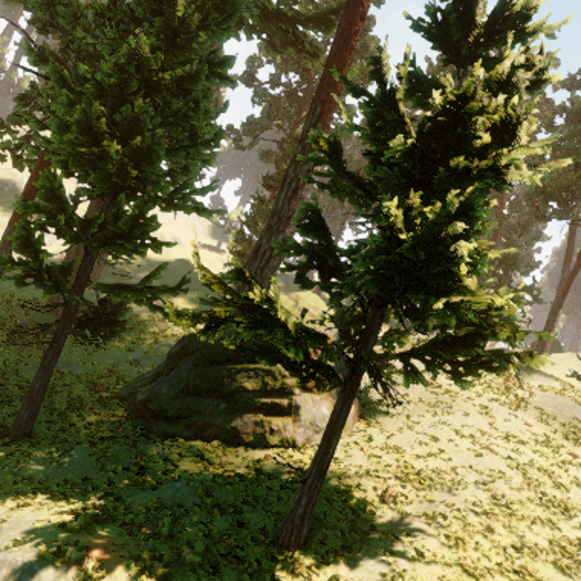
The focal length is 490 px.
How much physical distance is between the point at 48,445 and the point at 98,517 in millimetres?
6843

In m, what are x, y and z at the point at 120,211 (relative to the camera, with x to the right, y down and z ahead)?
(-5.91, -2.72, 17.87)

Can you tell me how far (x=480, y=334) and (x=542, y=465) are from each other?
31.3 ft

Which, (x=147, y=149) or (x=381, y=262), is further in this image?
(x=147, y=149)

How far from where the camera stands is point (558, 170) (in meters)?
43.3

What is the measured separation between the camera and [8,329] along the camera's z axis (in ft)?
98.7

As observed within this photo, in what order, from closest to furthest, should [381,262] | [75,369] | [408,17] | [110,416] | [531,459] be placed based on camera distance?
[381,262] → [408,17] → [531,459] → [110,416] → [75,369]

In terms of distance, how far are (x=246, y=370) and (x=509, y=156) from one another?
13.8 m

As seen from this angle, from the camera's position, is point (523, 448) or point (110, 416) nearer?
point (523, 448)

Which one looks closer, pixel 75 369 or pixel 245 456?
pixel 245 456

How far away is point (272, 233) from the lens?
23.5 metres

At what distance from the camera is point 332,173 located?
13.8 meters

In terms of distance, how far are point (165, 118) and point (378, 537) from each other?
16.4 meters

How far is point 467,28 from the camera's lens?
1337cm

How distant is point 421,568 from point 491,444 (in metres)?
8.74

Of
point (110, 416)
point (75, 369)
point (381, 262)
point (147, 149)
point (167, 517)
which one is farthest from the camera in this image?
point (75, 369)

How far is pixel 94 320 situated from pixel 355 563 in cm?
1470

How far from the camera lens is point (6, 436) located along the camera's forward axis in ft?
64.5

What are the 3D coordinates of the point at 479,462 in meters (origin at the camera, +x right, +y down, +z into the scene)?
(7.47, 6.79, 18.43)

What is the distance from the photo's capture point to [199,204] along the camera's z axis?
20.2 meters

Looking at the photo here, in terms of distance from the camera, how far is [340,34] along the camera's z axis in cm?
2273

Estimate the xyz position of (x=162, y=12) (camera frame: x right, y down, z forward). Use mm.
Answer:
(-4521, -9994, 18576)

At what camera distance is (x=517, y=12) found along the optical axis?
42.9 ft
